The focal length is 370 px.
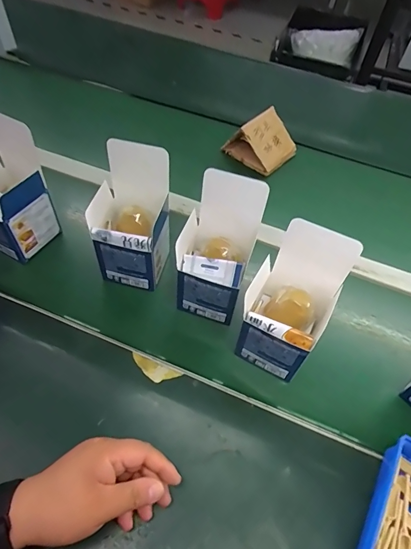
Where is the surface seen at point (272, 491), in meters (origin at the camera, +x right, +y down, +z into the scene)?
(0.072, 0.232, 0.390)

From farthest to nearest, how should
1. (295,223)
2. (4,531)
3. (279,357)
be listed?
(279,357), (295,223), (4,531)

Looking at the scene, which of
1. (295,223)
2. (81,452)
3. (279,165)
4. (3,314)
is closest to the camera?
(81,452)

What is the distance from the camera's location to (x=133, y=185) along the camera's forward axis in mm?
496

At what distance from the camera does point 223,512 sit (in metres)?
0.377

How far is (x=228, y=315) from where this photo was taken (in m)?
0.504

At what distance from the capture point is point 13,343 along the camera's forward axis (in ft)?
1.542

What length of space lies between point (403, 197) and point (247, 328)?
0.512 m

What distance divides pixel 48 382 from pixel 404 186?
2.376 feet

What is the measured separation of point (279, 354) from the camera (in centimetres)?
43.3

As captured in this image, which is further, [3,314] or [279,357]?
[3,314]

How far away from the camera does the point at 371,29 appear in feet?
7.175

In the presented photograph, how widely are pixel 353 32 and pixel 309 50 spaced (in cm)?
26.6

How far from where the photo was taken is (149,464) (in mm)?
353

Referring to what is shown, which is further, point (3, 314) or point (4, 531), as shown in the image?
point (3, 314)

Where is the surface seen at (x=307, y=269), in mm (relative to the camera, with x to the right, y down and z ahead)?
(121, -6, 430)

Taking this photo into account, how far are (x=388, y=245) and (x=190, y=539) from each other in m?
0.661

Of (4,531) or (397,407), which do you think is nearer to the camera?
(4,531)

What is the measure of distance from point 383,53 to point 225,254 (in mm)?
2070

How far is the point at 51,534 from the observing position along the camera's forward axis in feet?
1.008

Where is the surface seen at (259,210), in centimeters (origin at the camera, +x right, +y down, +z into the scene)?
(6.6, -7.8, 44.6)

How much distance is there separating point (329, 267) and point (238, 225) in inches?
4.95

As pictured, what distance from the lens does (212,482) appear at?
392 millimetres
